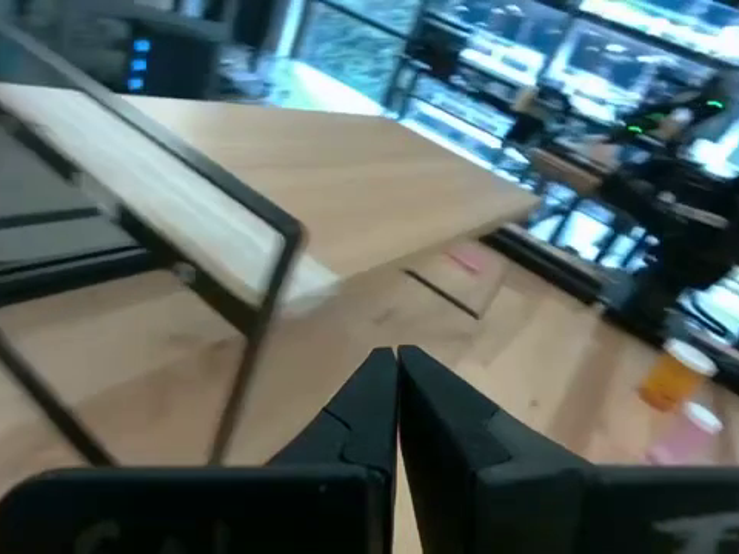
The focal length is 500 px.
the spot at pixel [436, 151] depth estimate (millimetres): 496
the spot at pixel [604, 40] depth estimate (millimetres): 3756
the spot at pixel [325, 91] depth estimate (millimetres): 4833
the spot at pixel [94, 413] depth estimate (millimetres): 275
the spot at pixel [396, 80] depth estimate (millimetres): 4619
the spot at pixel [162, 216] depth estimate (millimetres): 193
